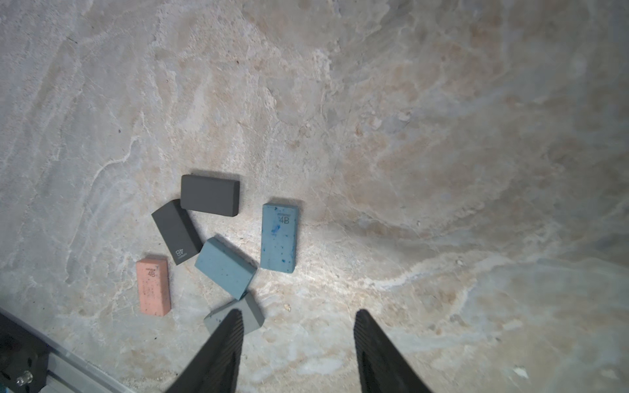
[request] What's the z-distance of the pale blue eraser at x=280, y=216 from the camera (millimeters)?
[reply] 153 millimeters.
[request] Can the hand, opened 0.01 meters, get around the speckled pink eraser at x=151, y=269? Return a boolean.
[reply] False
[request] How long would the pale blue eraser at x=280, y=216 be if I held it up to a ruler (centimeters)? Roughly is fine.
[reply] 4 centimeters.
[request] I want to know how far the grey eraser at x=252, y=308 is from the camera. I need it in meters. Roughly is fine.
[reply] 0.17 meters.
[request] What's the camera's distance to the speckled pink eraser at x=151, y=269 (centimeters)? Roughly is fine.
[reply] 18 centimeters.
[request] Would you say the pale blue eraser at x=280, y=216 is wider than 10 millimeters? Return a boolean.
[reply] True
